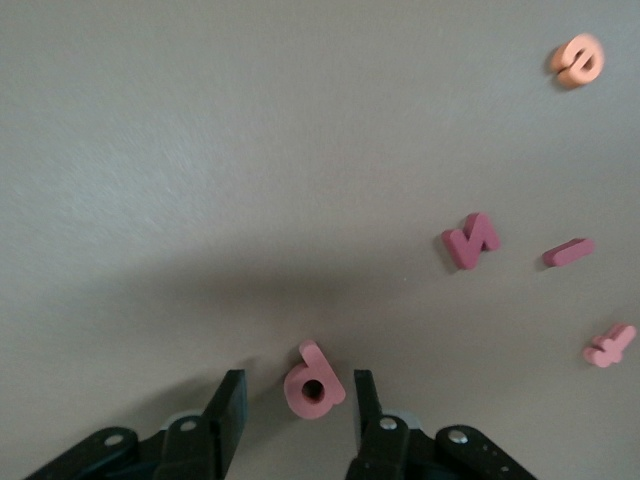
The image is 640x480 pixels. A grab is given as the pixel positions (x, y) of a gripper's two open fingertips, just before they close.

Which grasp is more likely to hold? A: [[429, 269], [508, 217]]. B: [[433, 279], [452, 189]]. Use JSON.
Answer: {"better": "A", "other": "slips"}

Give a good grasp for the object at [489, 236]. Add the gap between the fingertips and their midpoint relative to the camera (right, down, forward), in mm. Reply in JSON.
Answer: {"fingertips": [[432, 264], [503, 217]], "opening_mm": 49, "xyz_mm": [76, -2, 202]}

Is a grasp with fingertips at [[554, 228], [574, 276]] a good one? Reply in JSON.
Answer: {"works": true}

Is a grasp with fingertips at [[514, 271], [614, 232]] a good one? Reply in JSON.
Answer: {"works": true}

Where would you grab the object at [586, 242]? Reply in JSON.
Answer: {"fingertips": [[559, 224], [572, 277]]}

